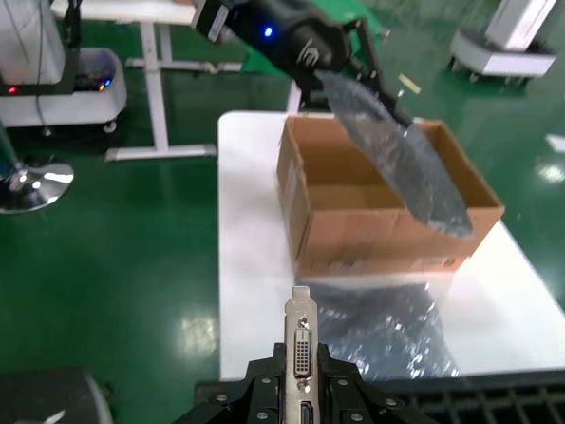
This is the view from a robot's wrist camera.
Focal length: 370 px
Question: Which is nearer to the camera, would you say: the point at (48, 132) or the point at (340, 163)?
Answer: point at (340, 163)

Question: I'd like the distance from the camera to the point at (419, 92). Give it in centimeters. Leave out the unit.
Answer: 275

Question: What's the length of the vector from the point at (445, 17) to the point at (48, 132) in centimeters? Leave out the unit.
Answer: 414

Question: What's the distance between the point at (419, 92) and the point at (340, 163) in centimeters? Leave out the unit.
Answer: 230

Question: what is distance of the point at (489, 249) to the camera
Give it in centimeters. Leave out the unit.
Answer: 73

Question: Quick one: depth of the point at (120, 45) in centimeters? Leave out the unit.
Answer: 267

